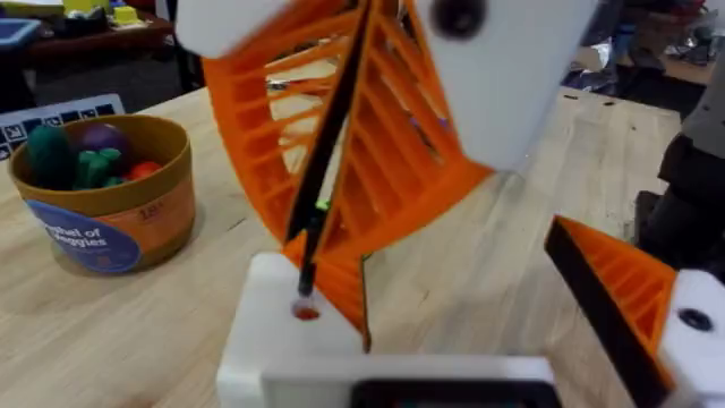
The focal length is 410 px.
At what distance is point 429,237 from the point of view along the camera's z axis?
44.7 cm

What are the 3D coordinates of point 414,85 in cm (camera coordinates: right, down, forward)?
(1.5, -3.3, 11.3)

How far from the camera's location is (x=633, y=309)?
0.531 feet

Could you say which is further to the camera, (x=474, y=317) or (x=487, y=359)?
(x=474, y=317)

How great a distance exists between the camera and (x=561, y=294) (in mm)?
393

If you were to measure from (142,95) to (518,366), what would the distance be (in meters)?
3.328

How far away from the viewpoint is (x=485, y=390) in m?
0.093

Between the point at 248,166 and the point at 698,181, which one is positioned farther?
the point at 698,181

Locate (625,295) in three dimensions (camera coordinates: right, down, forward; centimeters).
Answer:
(10.8, 3.5, 16.7)

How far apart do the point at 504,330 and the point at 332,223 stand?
0.274 meters

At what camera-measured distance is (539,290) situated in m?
0.394

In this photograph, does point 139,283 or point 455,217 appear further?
point 455,217

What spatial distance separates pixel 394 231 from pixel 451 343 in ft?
0.791

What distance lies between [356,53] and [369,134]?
0.023 metres

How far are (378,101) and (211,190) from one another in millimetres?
417

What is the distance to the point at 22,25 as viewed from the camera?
3.938ft

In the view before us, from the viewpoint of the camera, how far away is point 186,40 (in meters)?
0.121

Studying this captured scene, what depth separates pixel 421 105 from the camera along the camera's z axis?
113 millimetres

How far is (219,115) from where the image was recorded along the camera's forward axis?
0.132 metres

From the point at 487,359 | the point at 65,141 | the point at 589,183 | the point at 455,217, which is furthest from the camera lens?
the point at 589,183

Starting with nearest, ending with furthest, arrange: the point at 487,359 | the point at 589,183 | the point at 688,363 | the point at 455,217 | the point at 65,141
the point at 487,359, the point at 688,363, the point at 65,141, the point at 455,217, the point at 589,183

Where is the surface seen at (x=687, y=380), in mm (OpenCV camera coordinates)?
(95, 50, 120)

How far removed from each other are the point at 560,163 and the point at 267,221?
56.1cm
